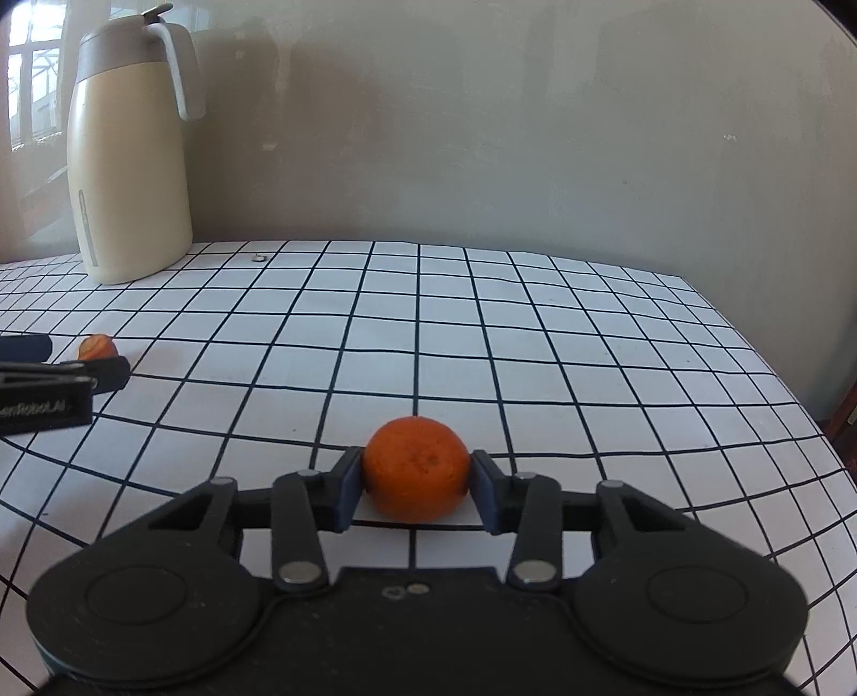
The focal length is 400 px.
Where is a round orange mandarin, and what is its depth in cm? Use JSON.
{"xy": [415, 468], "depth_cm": 12.5}
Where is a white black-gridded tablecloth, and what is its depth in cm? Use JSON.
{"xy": [535, 341], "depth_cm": 27.7}
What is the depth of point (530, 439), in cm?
20.1
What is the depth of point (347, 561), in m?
0.141
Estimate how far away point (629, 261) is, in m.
0.433
